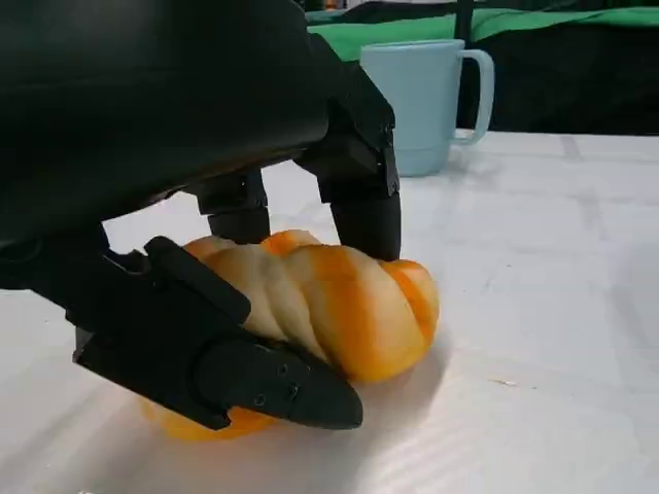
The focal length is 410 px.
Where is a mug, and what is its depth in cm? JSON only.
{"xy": [415, 74], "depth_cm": 28.4}
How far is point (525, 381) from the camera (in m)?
0.145
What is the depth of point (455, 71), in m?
0.291
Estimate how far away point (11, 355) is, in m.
0.175
